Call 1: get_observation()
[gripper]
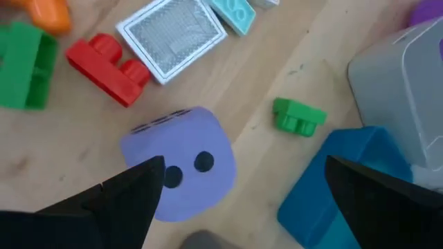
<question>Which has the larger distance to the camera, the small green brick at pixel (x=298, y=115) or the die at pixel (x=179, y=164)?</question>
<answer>The small green brick.</answer>
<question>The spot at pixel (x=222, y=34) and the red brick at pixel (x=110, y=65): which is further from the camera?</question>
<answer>The spot at pixel (x=222, y=34).</answer>
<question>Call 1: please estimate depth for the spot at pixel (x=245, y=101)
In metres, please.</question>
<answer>0.277 m.</answer>
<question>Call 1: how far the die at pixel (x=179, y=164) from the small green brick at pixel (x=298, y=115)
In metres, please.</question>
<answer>0.169 m.</answer>
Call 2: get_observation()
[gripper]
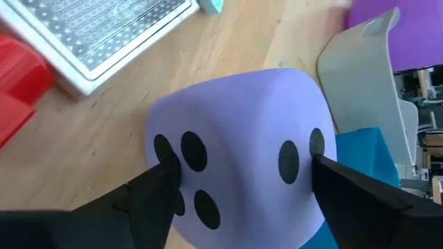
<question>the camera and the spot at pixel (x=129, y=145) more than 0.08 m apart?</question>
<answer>Yes.</answer>
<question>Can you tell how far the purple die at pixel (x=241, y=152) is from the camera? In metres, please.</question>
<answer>0.077 m.</answer>
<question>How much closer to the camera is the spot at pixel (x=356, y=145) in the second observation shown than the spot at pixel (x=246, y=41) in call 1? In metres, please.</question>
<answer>0.037 m.</answer>
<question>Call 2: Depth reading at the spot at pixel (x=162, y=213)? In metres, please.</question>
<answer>0.079 m.</answer>
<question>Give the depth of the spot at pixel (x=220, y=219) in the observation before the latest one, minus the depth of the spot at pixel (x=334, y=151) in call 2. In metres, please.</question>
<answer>0.164 m.</answer>
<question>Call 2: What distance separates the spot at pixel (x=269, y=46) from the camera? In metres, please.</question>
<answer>0.192 m.</answer>
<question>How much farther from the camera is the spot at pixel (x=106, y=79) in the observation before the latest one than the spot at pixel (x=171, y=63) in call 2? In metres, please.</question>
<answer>0.058 m.</answer>
